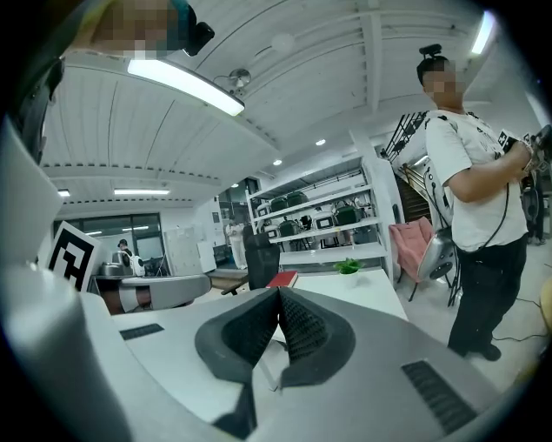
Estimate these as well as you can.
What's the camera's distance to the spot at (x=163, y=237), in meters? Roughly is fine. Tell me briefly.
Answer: Looking through the camera, the spot at (x=163, y=237) is about 3.48 m away.
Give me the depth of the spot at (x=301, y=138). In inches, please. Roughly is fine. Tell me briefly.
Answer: Seen from the camera, the spot at (x=301, y=138) lies at a depth of 92 in.
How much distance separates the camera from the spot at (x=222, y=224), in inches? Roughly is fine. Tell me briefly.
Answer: From where the picture was taken, the spot at (x=222, y=224) is about 204 in away.
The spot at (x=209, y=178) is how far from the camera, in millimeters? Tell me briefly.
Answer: Measured from the camera, the spot at (x=209, y=178) is 3220 mm away.
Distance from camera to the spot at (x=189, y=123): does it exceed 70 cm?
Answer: yes
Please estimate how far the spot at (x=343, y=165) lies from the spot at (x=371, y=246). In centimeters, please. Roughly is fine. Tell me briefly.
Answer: The 3D distance between the spot at (x=343, y=165) and the spot at (x=371, y=246) comes to 125 cm.
